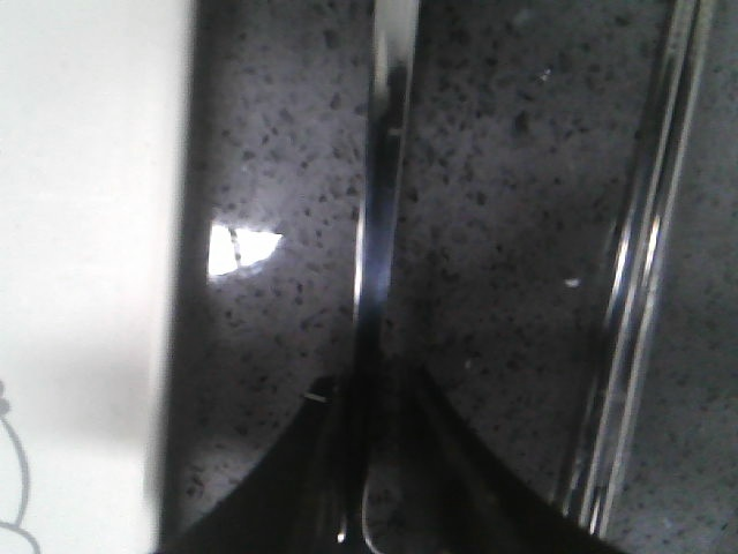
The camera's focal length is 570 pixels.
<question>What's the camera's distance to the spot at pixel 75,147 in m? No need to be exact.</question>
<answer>0.11 metres or so.</answer>
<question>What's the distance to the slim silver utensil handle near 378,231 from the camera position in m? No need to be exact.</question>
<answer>That's 0.12 metres.</answer>
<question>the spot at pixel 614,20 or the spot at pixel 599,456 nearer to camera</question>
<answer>I'd say the spot at pixel 614,20.</answer>
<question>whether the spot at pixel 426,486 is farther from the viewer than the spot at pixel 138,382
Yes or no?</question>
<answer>no</answer>
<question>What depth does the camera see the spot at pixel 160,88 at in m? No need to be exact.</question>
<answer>0.11 metres.</answer>
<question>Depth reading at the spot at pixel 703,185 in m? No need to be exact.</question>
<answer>About 0.12 metres.</answer>
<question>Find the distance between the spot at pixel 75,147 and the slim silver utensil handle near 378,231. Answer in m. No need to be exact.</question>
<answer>Just about 0.06 metres.</answer>
